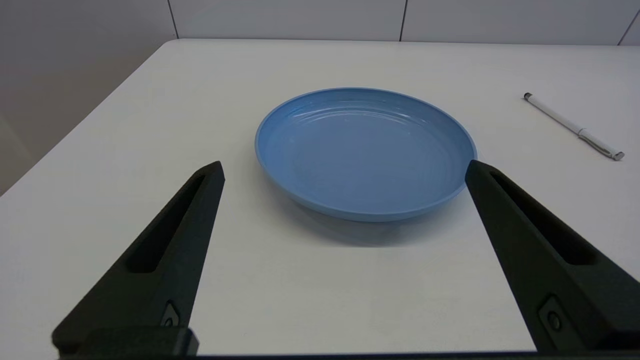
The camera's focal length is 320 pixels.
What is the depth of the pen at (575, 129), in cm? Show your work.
True size ≈ 13.8 cm
Opposite edges: (523, 96), (621, 158)
Size in pixels = √((621 - 523)² + (158 - 96)²) = 116 px
Distance = focal length × true size / size in pixels = 320 × 13.8 / 116 = 38.1 cm
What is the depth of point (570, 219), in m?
0.27
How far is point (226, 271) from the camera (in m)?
0.22
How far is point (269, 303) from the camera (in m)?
0.21
